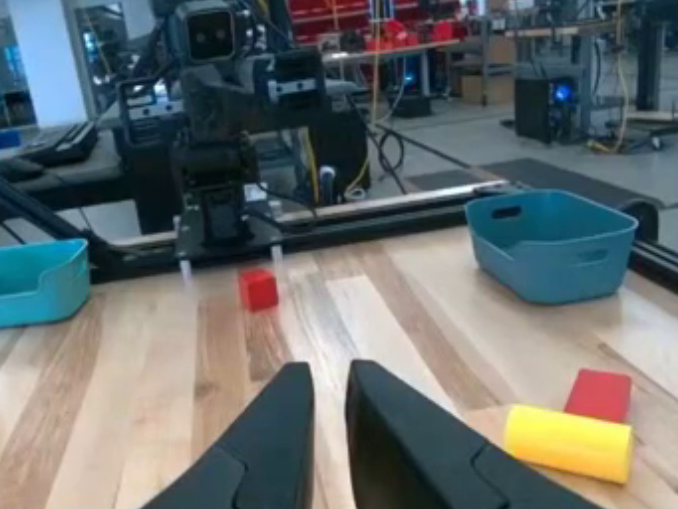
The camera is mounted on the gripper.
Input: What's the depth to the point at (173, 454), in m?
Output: 0.395
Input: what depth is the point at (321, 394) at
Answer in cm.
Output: 44.8
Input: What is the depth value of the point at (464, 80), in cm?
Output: 470.2
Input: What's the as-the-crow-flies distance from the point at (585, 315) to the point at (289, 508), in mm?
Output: 512
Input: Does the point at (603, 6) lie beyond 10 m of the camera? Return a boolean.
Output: False
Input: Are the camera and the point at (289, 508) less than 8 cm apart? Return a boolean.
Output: True
